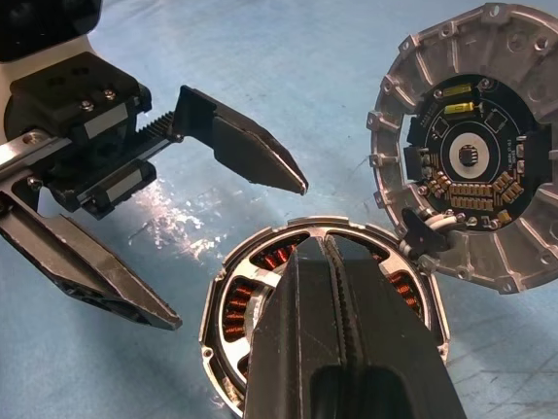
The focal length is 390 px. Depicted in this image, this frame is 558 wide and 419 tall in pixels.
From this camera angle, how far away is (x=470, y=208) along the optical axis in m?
0.136

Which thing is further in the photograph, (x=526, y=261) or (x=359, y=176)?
(x=359, y=176)

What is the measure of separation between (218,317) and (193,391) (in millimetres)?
38

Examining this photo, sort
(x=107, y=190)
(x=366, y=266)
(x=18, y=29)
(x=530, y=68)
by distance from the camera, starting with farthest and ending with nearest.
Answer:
(x=107, y=190) > (x=18, y=29) > (x=530, y=68) > (x=366, y=266)

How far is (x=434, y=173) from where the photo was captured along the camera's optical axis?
147 mm

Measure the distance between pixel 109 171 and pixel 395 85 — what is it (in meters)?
0.124

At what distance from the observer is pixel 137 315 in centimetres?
12.2

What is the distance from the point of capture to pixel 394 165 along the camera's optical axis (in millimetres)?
161

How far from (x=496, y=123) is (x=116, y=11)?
50.9 centimetres

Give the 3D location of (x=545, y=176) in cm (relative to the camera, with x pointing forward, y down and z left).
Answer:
(10.8, -0.9, -7.6)

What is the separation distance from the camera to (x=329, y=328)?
0.066 metres

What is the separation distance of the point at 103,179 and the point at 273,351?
0.129 metres

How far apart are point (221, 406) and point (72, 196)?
106 mm

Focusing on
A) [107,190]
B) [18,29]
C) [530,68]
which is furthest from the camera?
[107,190]

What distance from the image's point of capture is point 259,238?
180 mm

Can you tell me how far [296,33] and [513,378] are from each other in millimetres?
339

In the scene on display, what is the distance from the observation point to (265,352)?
65 mm

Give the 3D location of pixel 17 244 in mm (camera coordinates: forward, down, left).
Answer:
(126, 12, 86)

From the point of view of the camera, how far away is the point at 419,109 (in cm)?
14.5

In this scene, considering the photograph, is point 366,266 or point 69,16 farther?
point 69,16

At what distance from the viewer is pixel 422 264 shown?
0.155 meters

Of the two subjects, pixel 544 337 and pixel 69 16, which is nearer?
pixel 69 16

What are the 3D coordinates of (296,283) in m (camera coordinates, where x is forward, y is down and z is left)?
(0.077, 0.015, -0.004)
